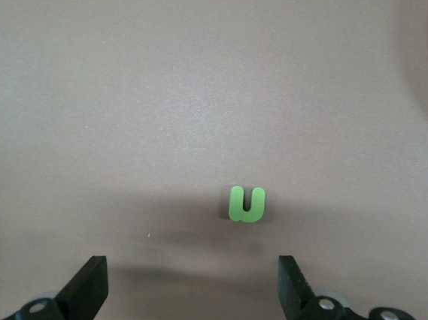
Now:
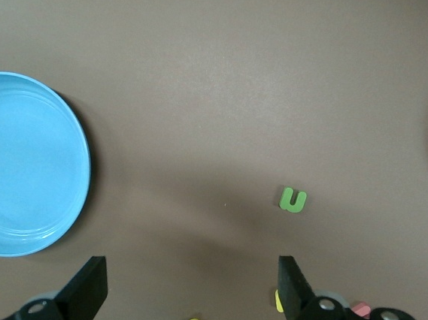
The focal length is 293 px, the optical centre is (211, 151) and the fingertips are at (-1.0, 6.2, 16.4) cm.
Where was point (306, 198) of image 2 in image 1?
[264, 196]
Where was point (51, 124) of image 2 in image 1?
out of view
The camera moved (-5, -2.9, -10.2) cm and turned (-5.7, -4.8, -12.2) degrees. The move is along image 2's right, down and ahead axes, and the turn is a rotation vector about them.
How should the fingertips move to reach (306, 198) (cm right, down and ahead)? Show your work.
Same point in image 1: (264, 196)
Lens distortion: small
Without the rotation = (264, 196) rotated by (5.7, 4.8, 12.2) degrees = (281, 180)
Shift in x = 281 − 306 = -25 px
Pixels from centre = 281 − 211 = 70 px
Depth = (focal length × move right − pixels from centre × move ahead) ÷ shift = (293 × (-5) − 70 × (-10.2)) ÷ (-25) = (-1465 − (-714)) ÷ (-25) = -751 ÷ (-25) = 30.0 cm
Right of the camera = (x − centre x) × depth ÷ focal length = (306 − 211) × 30.0 ÷ 293 = 9.7 cm
Down from the camera = (y − centre y) × depth ÷ focal length = (198 − 151) × 30.0 ÷ 293 = 4.8 cm
Offset = (right, down, depth) − fingertips = (9.7, 4.8, 30.0) − (-1.0, 6.2, 16.4) = (10.7, -1.4, 13.6) cm
Is that point where the fingertips would close? no
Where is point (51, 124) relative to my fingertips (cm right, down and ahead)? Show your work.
Same point in image 1: out of view, so can't triangulate
Depth by eye ≈ 31.9 cm
Right of the camera ≈ -17.6 cm
Down from the camera ≈ -3.0 cm
Offset = (right, down, depth) − fingertips = (-17.6, -3.0, 31.9) − (-1.0, 6.2, 16.4) = (-16.6, -9.2, 15.5) cm
Is that point where the fingertips would close? no
